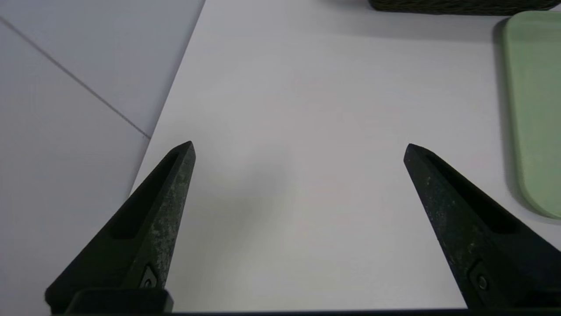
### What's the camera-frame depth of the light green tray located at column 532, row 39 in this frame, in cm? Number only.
35.1

